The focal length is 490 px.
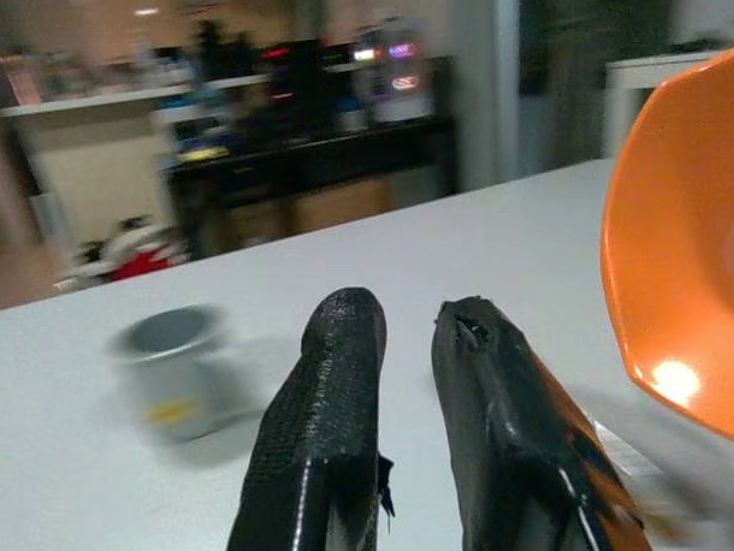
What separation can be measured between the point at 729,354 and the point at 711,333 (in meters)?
0.013

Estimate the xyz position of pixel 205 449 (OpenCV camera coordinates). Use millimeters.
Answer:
(-117, 126, 358)

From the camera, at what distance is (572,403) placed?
0.235 ft

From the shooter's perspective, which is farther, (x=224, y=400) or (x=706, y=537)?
(x=224, y=400)

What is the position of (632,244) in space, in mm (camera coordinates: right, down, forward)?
(136, -16, 254)

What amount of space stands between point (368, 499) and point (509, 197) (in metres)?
0.881

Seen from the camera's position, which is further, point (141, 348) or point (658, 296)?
point (141, 348)

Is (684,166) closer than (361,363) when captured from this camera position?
No

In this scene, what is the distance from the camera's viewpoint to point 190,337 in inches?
14.73

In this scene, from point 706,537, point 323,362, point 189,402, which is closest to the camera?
point 323,362

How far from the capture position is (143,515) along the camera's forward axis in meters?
0.311

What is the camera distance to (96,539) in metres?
0.299

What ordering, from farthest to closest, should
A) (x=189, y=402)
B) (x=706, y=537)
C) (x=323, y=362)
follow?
(x=189, y=402), (x=706, y=537), (x=323, y=362)

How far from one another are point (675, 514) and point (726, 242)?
0.144 metres

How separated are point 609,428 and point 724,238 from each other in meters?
0.141

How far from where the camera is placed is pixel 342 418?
0.062 m

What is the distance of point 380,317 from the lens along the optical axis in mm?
96

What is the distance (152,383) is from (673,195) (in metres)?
0.339

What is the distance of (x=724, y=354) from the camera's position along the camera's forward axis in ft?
0.750

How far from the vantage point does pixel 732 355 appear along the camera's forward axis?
22.7cm

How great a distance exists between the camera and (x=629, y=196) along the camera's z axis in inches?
9.99

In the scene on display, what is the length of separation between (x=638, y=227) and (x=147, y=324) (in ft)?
1.115

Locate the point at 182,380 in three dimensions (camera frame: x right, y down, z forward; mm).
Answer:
(-132, 75, 354)
